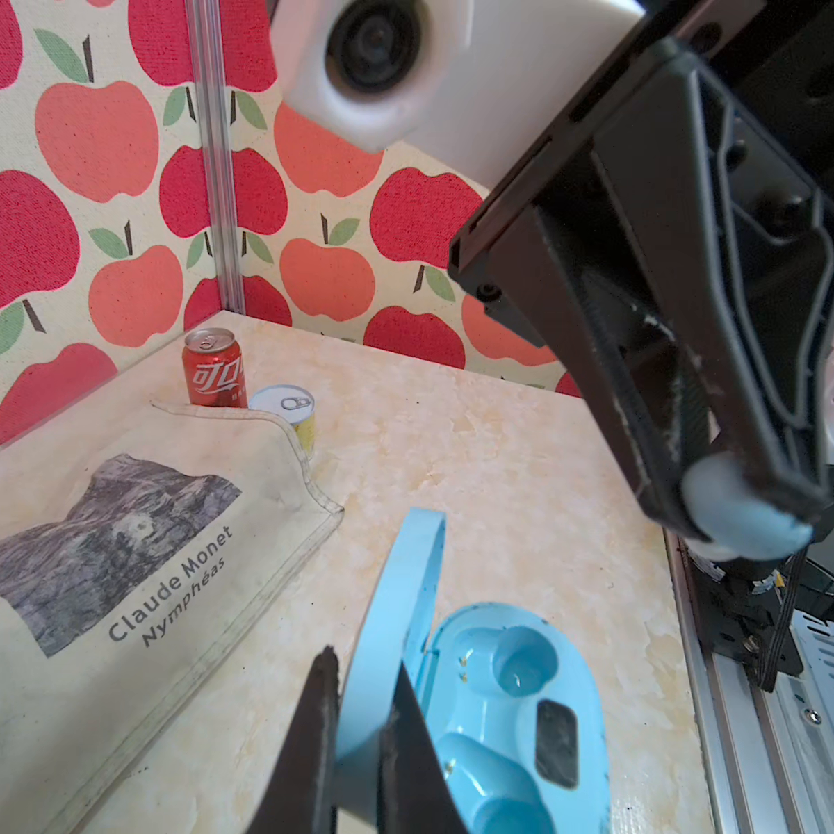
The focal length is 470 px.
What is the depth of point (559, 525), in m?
0.486
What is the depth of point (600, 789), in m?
0.080
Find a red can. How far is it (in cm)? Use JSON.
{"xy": [215, 369], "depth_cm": 50.8}
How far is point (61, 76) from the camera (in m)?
0.559
